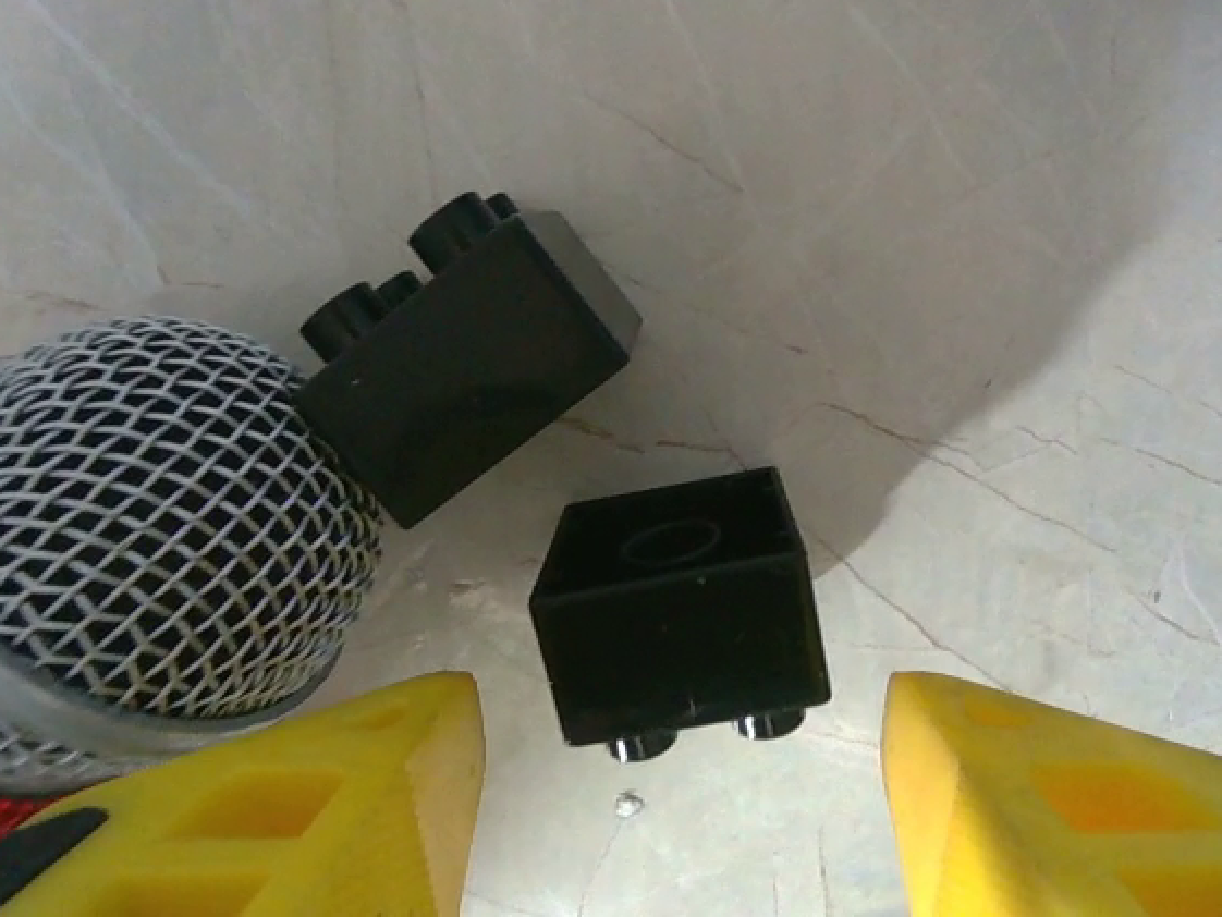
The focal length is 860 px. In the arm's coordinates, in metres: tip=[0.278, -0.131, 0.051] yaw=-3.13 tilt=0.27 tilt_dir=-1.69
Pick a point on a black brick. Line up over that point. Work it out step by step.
Black brick: pixel (676, 602)
Spot straight below the gripper: (680, 708)
Error right in the image ≈ 0.000 m
Error up in the image ≈ 0.012 m
Image right, in the arm's axes = (cos(yaw), sin(yaw)) = (cos(-3.13), sin(-3.13)) = (-1.000, -0.012)
Image up, in the arm's axes = (-sin(yaw), cos(yaw)) = (0.012, -1.000)
Move = error right · image right + error up · image up = 0.000 · (-1.000, -0.012) + 0.012 · (0.012, -1.000) = (0.000, -0.012) m
Goal = tip + move = (0.278, -0.131) + (0.000, -0.012) = (0.278, -0.143) m
Length of the move = √(0.000² + (-0.012)²) = 0.012 m
Lined up to begin with (within 0.02 m)? 0.012 < 0.02, so yes
